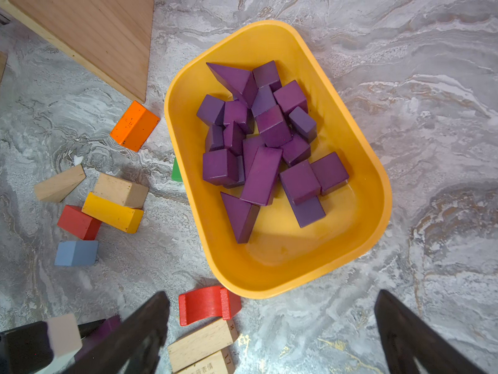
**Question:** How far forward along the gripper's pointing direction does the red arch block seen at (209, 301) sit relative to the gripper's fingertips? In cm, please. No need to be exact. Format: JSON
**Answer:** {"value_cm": 9}

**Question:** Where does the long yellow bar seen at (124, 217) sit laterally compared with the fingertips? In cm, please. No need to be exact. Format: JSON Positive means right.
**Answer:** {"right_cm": -19}

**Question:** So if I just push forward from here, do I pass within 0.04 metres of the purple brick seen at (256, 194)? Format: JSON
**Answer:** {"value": true}

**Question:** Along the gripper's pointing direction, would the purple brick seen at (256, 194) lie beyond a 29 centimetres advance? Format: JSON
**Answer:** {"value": false}

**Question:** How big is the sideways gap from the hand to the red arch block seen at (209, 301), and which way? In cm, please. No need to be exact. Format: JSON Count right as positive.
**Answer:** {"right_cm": -7}

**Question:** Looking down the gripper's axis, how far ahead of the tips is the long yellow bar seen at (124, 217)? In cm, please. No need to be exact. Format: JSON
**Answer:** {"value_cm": 17}

